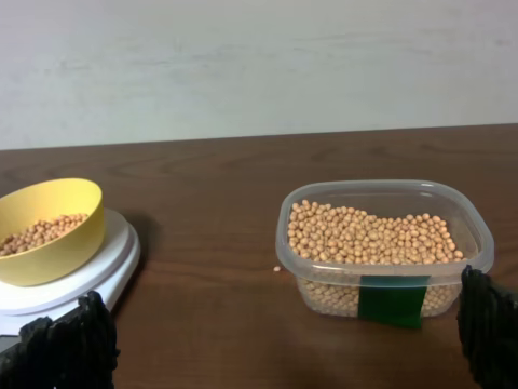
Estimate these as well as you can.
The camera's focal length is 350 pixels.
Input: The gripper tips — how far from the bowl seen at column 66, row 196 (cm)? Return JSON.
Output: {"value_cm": 34.8}
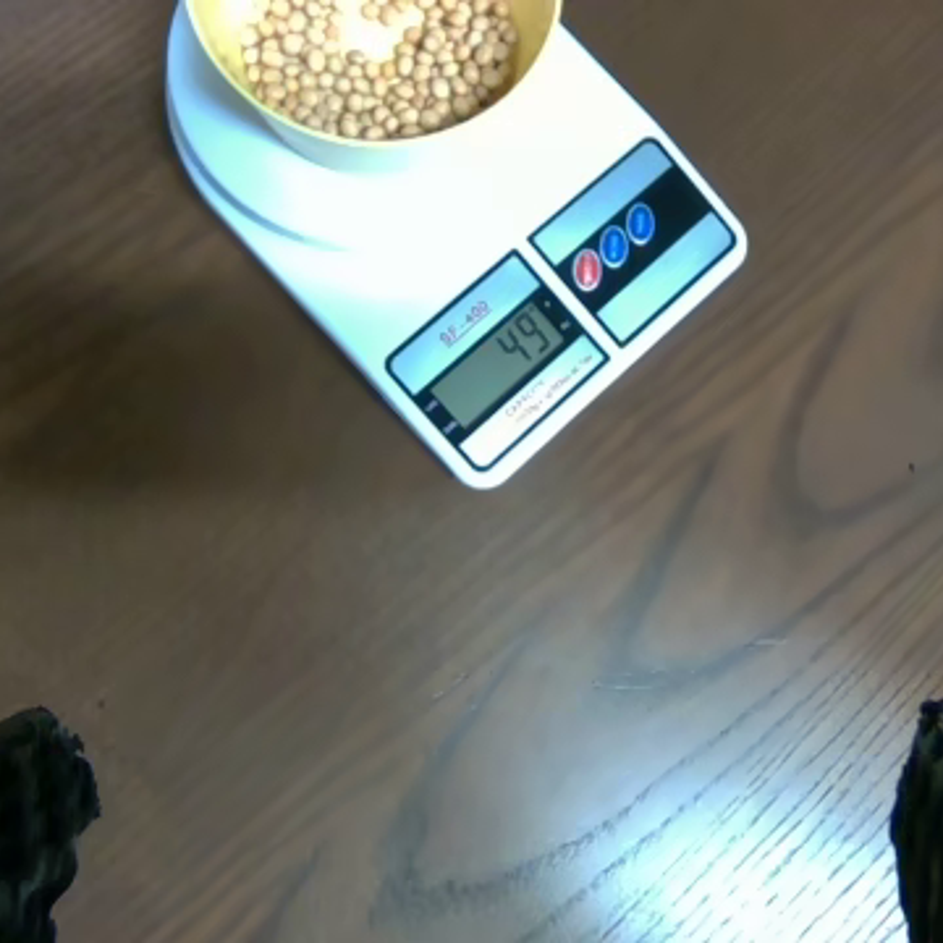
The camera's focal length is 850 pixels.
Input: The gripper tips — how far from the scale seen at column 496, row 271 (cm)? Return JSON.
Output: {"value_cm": 25.1}
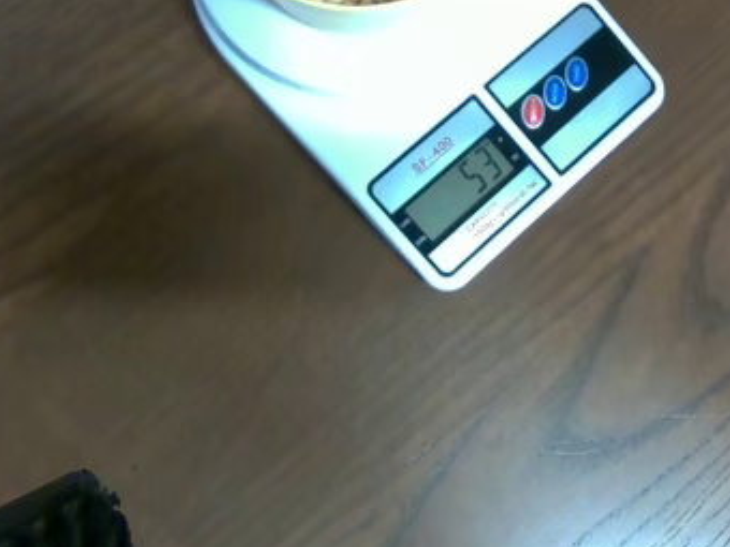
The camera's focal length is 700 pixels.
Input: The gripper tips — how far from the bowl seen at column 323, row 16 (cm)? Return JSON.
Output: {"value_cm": 22.6}
